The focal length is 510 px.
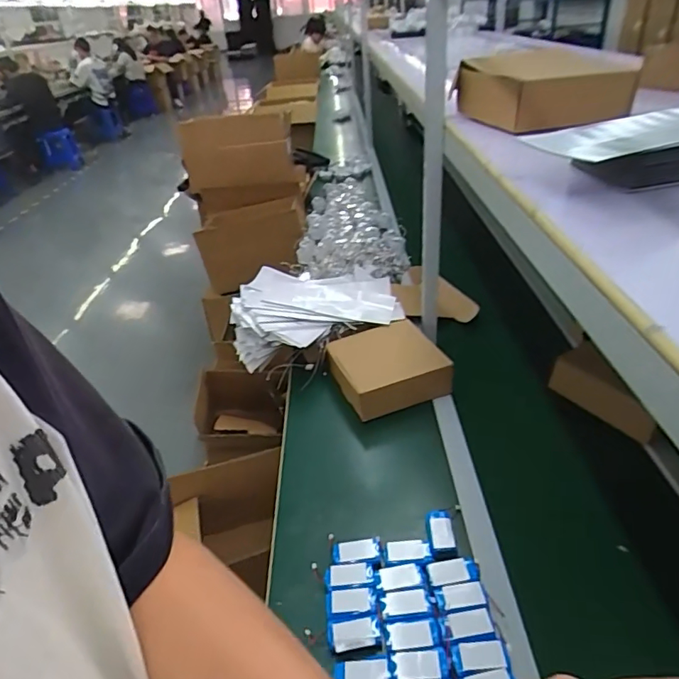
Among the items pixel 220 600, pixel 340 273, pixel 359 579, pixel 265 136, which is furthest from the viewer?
pixel 265 136

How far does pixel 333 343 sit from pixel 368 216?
0.763m

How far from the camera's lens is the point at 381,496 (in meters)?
0.837

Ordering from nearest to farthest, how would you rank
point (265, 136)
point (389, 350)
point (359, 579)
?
point (359, 579)
point (389, 350)
point (265, 136)

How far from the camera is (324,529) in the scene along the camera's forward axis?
78.4 cm

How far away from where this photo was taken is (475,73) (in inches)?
31.21

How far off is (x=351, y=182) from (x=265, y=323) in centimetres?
117.3

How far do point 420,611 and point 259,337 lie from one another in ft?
2.063

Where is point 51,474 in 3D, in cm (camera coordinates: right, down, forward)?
(-14.0, 6.6, 24.9)

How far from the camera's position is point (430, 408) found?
0.988 meters

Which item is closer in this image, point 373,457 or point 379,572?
point 379,572

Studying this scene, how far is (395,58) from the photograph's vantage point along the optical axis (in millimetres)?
2550

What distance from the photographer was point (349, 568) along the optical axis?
28.27 inches

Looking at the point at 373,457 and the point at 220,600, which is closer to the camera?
the point at 220,600

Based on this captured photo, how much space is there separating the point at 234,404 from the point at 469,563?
3.785 feet

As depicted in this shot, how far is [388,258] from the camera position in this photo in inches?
55.40

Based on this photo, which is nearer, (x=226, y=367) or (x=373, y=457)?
(x=373, y=457)

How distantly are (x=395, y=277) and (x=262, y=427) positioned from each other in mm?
614

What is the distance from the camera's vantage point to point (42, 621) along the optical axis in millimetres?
232

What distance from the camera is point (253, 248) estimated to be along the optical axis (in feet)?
6.018

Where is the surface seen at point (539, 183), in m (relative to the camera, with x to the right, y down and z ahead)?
(0.223, -0.174, 0.571)

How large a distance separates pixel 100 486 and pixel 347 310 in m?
0.870

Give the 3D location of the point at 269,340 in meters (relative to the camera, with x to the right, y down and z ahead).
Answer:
(-0.148, 0.002, 1.083)
